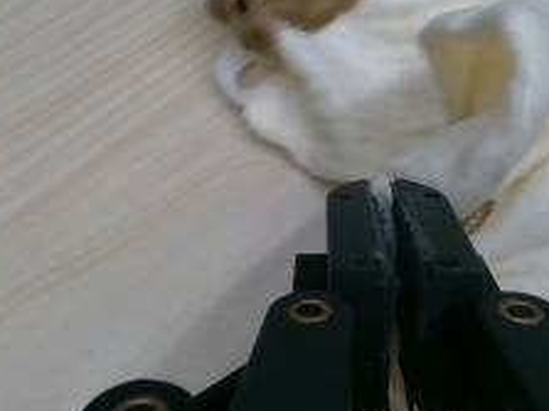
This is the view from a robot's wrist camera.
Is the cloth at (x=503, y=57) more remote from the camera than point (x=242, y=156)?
no

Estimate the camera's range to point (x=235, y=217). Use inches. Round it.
6 in

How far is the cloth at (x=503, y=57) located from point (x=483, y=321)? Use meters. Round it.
0.07 m

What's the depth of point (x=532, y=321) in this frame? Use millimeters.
67 mm

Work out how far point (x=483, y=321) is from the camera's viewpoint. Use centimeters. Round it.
7 cm

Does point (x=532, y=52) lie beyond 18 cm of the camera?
no

